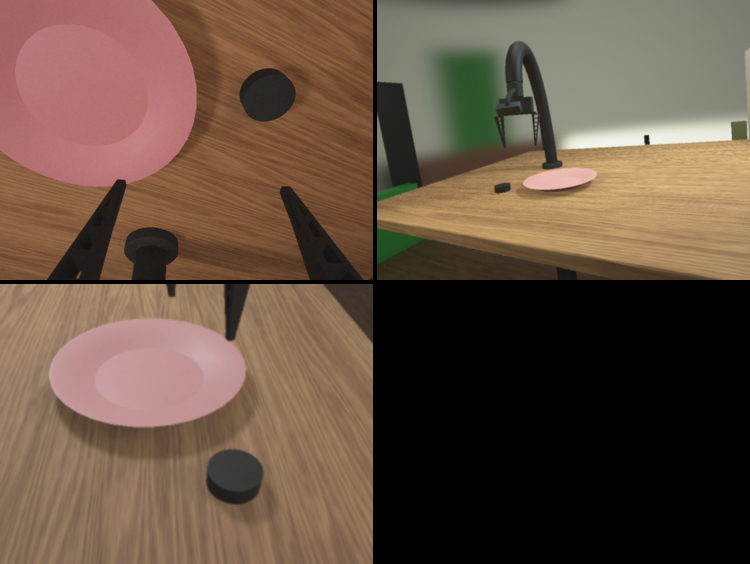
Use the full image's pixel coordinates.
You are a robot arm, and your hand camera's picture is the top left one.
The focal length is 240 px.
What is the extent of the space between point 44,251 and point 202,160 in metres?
0.342

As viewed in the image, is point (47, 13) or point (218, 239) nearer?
point (47, 13)

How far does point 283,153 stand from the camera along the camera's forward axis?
30.8 centimetres

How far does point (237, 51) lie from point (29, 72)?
0.205m

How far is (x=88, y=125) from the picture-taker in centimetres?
27.1

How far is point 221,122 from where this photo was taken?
27.9 cm

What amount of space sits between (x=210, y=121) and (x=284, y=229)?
247 mm

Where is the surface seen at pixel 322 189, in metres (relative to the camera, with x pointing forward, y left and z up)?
(0.348, -0.192, -0.069)

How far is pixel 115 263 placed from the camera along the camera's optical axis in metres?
0.450

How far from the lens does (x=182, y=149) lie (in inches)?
11.79

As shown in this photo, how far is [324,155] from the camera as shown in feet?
1.024

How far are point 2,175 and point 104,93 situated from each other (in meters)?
0.199

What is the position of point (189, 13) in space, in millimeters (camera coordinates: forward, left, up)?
(213, -2, 112)

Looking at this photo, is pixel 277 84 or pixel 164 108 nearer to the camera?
pixel 277 84

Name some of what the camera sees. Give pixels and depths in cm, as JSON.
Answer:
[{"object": "plate", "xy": [75, 77], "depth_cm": 23.9}, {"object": "cap", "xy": [267, 94], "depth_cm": 24.1}]

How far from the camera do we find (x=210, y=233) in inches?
15.86

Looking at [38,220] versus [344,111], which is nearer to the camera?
[344,111]

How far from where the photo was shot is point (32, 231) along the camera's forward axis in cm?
38.8
